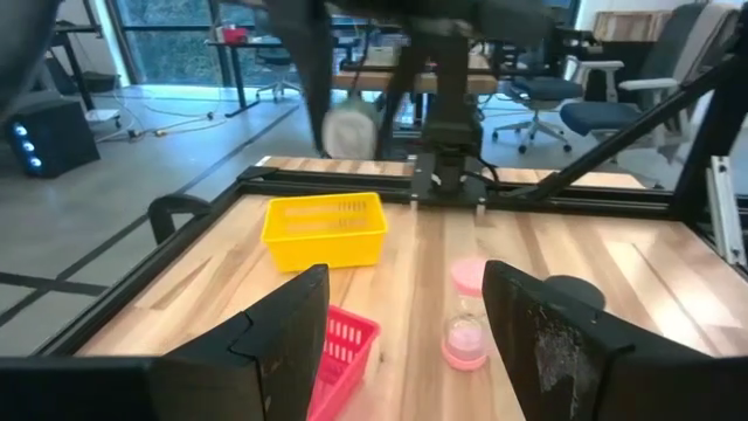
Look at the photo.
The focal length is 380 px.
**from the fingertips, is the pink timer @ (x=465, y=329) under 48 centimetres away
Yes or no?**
yes

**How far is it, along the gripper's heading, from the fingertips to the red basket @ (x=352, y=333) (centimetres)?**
18.4 centimetres

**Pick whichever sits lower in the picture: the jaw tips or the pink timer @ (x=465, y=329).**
the pink timer @ (x=465, y=329)

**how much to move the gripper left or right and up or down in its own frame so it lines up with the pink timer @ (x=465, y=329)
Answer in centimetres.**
right: 7.0 centimetres / down: 15.9 centimetres

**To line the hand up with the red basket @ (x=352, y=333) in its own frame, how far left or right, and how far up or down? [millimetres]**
left: 32 millimetres / down: 159 millimetres

